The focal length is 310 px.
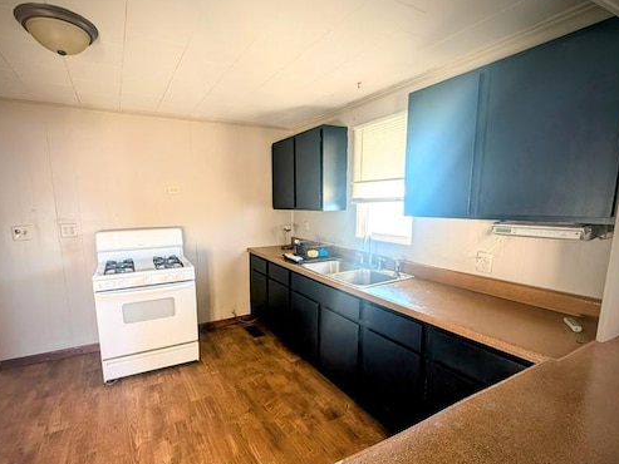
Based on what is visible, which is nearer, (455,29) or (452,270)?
(455,29)

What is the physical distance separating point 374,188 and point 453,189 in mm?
982

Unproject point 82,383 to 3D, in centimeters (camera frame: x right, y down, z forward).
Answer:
(-185, 123, 224)

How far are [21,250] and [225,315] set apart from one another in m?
2.04

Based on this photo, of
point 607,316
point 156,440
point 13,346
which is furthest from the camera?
point 13,346

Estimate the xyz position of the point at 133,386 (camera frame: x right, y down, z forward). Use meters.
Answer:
(-1.40, 1.23, 2.23)

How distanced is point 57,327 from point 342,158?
3098mm

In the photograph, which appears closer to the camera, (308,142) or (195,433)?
(195,433)

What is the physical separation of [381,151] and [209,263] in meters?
2.10

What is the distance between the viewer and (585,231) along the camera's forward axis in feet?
4.75

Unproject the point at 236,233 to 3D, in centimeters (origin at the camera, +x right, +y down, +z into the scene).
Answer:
(-87, 4, 354)

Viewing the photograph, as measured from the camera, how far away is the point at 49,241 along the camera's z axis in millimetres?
2551

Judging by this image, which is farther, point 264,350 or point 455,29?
point 264,350

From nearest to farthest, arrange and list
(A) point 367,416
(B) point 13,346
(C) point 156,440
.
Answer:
(C) point 156,440
(A) point 367,416
(B) point 13,346

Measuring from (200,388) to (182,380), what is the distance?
0.64 feet

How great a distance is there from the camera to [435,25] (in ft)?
5.50

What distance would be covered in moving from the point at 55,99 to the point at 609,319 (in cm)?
372

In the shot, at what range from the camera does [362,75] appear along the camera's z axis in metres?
2.26

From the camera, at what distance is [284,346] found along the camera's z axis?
9.88 ft

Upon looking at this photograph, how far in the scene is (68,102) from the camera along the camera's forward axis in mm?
2491

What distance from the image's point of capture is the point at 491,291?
6.36 feet

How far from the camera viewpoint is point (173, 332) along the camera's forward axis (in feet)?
8.20

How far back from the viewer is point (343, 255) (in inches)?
121
